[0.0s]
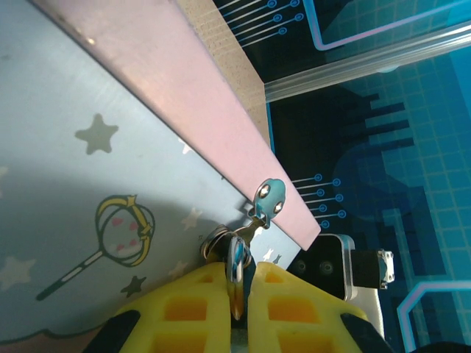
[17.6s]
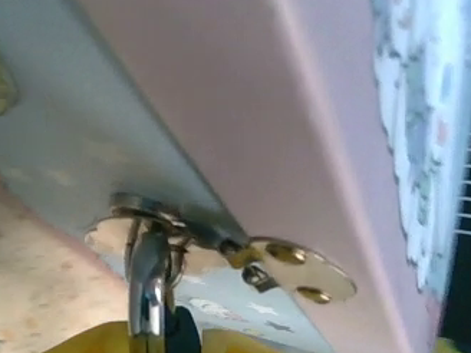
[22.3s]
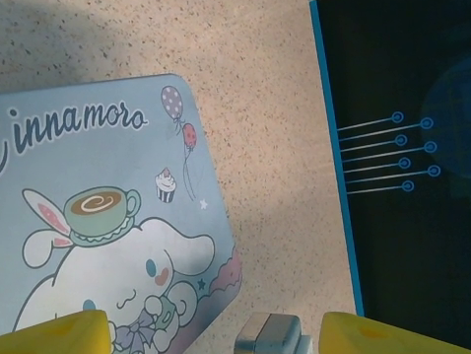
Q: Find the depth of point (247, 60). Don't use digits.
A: forty-three centimetres
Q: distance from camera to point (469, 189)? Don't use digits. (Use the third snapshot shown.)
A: fifty-eight centimetres
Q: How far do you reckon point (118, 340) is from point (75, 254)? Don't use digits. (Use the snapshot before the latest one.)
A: five centimetres
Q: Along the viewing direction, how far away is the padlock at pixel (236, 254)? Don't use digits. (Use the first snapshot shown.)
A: eight centimetres
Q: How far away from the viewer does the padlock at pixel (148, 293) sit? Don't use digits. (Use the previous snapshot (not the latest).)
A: seven centimetres
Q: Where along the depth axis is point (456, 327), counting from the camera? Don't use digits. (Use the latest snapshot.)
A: fifty-nine centimetres
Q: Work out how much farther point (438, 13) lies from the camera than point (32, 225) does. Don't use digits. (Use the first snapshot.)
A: fifty-two centimetres
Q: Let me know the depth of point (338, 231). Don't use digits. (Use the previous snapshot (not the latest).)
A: seven centimetres
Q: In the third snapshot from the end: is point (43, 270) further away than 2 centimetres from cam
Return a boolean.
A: true
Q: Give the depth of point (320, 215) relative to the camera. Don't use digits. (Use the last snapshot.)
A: fifty-four centimetres
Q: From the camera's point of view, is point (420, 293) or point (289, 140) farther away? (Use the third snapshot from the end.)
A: point (289, 140)
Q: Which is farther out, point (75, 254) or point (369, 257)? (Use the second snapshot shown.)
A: point (75, 254)
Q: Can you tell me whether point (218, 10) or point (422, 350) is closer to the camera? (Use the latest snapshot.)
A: point (422, 350)
